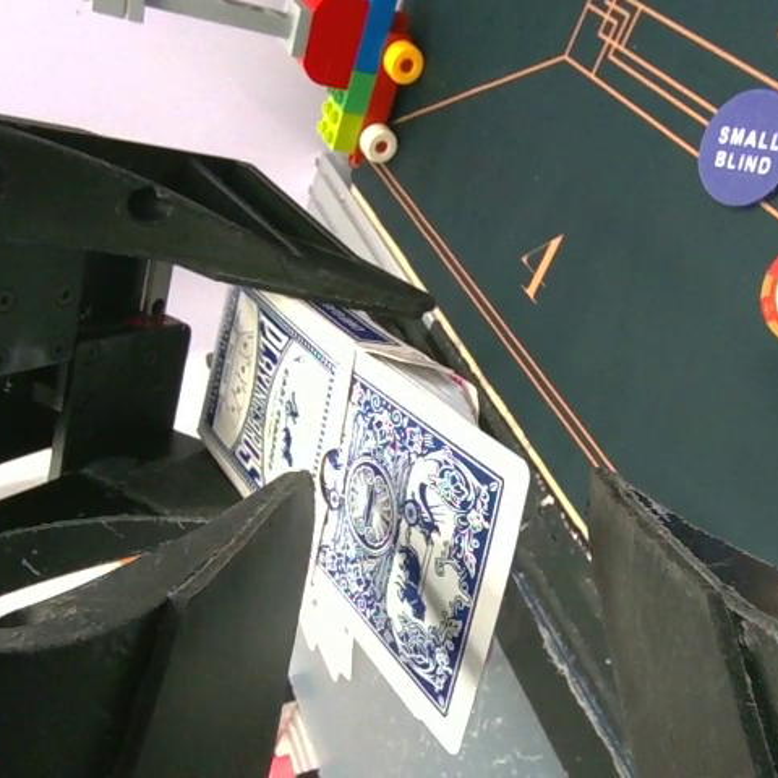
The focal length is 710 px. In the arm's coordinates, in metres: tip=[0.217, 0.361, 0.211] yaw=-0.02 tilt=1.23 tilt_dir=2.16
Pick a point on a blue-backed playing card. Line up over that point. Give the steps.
Blue-backed playing card: pixel (409, 535)
Going straight down, the gripper lands at: (443, 523)
Gap right in the picture ≈ 0.000 m
Gap up in the picture ≈ -0.002 m
Picture right, in the arm's axes = (cos(yaw), sin(yaw)) = (cos(-0.02), sin(-0.02)) = (1.000, -0.020)
Picture up, in the arm's axes = (-sin(yaw), cos(yaw)) = (0.020, 1.000)
Move = gap right * picture right + gap up * picture up = 0.000 * (1.000, -0.020) + (-0.002) * (0.020, 1.000) = (0.000, -0.002) m
Target = tip + move = (0.217, 0.361) + (0.000, -0.002) = (0.217, 0.359) m
Length of the move = sqrt(0.000^2 + (-0.002)^2) = 0.002 m
Lined up before the move (within 0.02 m)? 0.002 < 0.02, so yes
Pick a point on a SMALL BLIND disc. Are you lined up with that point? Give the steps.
SMALL BLIND disc: pixel (748, 148)
Going straight down, the gripper lands at: (443, 523)
Gap right in the picture ≈ -0.049 m, after correcting for the viewing angle (in raw pixels, the point is right of the landing spot)
Gap up in the picture ≈ 0.141 m
Picture right, in the arm's axes = (cos(yaw), sin(yaw)) = (cos(-0.02), sin(-0.02)) = (1.000, -0.020)
Picture up, in the arm's axes = (-sin(yaw), cos(yaw)) = (0.020, 1.000)
Move = gap right * picture right + gap up * picture up = -0.049 * (1.000, -0.020) + 0.141 * (0.020, 1.000) = (-0.046, 0.142) m
Target = tip + move = (0.217, 0.361) + (-0.046, 0.142) = (0.171, 0.503) m
Length of the move = sqrt((-0.046)^2 + 0.142^2) = 0.149 m
Lined up (within 0.02 m)? 0.149 >= 0.02, so no
